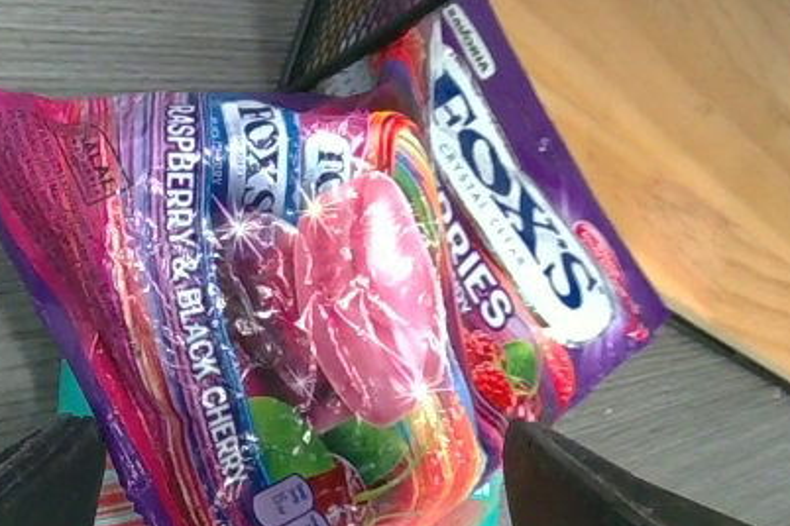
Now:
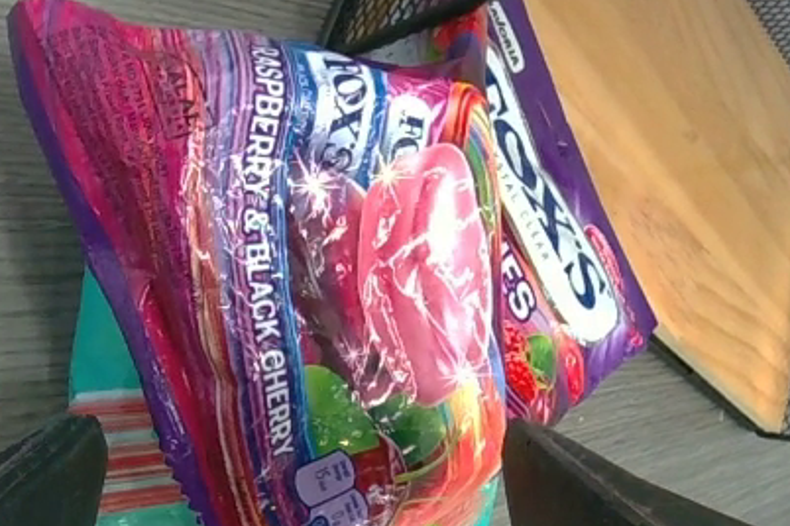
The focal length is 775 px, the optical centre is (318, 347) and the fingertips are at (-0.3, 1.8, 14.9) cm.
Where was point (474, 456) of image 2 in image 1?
[444, 469]
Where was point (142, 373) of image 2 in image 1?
[98, 416]
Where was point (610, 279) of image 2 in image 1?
[604, 274]
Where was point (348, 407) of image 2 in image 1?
[300, 433]
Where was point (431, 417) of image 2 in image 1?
[388, 435]
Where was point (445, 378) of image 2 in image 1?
[401, 396]
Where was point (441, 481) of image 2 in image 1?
[408, 496]
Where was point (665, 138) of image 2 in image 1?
[673, 115]
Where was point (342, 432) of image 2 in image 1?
[297, 457]
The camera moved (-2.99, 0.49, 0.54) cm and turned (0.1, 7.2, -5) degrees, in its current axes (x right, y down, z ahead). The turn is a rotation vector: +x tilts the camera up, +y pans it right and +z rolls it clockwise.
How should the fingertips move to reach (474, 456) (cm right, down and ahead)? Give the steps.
In image 1: (444, 469)
Lens distortion: small
Without the rotation = (444, 469) rotated by (-0.1, -7.2, 5) degrees = (335, 475)
Shift in x = 335 − 474 = -139 px
Pixels from centre = 335 − 318 = 17 px
Depth = (focal length × move right − pixels from centre × move ahead) / shift = (775 × (-2.99) − 17 × 0.54) / (-139) = (-2317.25 − 9.18) / (-139) = -2326.43 / (-139) = 16.7 cm
Right of the camera = (x − centre x) × depth / focal length = (474 − 318) × 16.7 / 775 = 3.4 cm
Down from the camera = (y − centre y) × depth / focal length = (456 − 347) × 16.7 / 775 = 2.3 cm
From the fingertips = (right, down, depth) − fingertips = (3.4, 2.3, 16.7) − (-0.3, 1.8, 14.9) = (3.7, 0.5, 1.8) cm
Between the fingers? maybe
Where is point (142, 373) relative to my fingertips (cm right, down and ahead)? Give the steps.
In image 1: (98, 416)
Lens distortion: small
Without the rotation = (98, 416) rotated by (-0.1, -7.2, 5) degrees = (-17, 396)
Shift in x = -17 − 142 = -159 px
Pixels from centre = -17 − 318 = -335 px
Depth = (focal length × move right − pixels from centre × move ahead) / shift = (775 × (-2.99) − (-335) × 0.54) / (-159) = (-2317.25 − (-180.9)) / (-159) = -2136.35 / (-159) = 13.4 cm
Right of the camera = (x − centre x) × depth / focal length = (142 − 318) × 13.4 / 775 = -3.0 cm
Down from the camera = (y − centre y) × depth / focal length = (373 − 347) × 13.4 / 775 = 0.4 cm
From the fingertips = (right, down, depth) − fingertips = (-3.0, 0.4, 13.4) − (-0.3, 1.8, 14.9) = (-2.7, -1.4, -1.5) cm
Between the fingers? no
